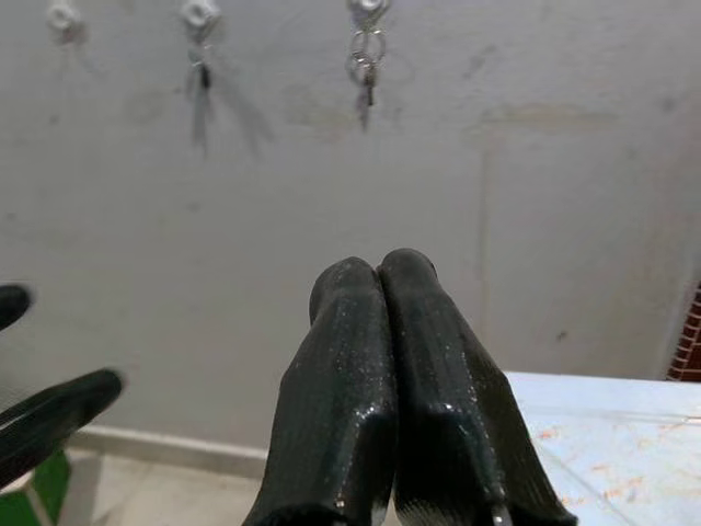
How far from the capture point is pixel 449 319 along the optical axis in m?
0.070

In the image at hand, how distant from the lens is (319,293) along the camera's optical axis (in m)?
0.087

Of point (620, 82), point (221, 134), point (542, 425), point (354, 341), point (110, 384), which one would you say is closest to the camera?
point (354, 341)

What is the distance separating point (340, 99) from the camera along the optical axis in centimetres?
60.7

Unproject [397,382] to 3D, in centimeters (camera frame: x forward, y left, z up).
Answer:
(6.4, -0.7, -1.8)

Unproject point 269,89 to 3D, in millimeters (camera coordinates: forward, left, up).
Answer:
(623, 109, 236)

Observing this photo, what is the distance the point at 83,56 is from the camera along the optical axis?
672 millimetres

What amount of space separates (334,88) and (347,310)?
0.584m

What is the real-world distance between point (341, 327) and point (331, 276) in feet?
0.077

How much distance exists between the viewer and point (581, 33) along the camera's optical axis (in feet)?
1.674

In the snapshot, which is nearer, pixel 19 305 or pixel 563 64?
pixel 19 305

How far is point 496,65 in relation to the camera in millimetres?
546

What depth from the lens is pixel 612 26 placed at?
1.641 ft

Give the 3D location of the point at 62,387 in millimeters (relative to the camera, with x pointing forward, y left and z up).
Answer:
(183, 118, -54)

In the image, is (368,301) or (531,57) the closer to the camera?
(368,301)

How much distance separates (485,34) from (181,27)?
40.7 centimetres

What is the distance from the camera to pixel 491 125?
580 millimetres

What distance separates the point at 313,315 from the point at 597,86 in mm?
584

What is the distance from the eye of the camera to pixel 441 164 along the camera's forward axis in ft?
2.029

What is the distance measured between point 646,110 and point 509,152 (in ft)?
0.525

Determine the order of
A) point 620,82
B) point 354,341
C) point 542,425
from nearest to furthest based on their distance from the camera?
point 354,341 < point 542,425 < point 620,82

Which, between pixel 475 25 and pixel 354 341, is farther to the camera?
pixel 475 25

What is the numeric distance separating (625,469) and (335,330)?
0.245 m
